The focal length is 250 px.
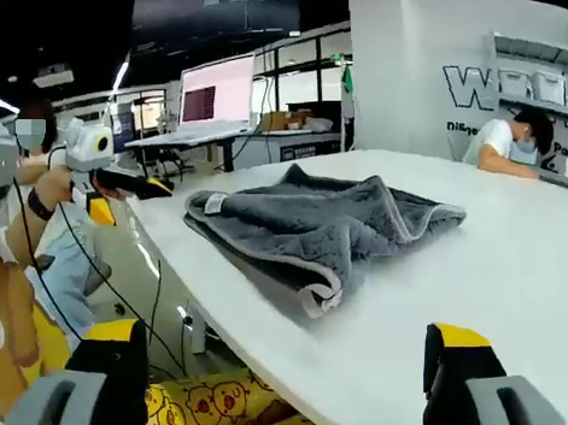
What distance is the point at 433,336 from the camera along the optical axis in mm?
86

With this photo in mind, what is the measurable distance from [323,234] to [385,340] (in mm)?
102

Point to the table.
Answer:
(526, 255)

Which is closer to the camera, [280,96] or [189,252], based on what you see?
[189,252]

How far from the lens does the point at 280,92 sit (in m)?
4.34

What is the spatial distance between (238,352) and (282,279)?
91mm

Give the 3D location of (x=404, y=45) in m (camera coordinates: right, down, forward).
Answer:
(1.347, -1.864, 2.147)

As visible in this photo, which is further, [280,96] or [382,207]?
[280,96]

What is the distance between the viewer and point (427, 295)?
0.21 meters

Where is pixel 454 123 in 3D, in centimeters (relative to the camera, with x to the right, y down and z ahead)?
(176.3, -91.2, 208.7)

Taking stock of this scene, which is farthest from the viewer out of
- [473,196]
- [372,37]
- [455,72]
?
[372,37]

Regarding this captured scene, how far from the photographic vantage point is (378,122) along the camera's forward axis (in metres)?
2.65

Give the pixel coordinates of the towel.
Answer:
(321, 226)

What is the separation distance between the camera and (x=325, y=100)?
369.6 centimetres

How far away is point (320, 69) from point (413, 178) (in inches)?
146.55

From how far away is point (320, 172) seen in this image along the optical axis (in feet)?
2.38

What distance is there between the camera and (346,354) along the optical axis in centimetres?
16.0

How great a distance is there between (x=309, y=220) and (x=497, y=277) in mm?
245

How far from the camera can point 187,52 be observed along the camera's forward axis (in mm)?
697
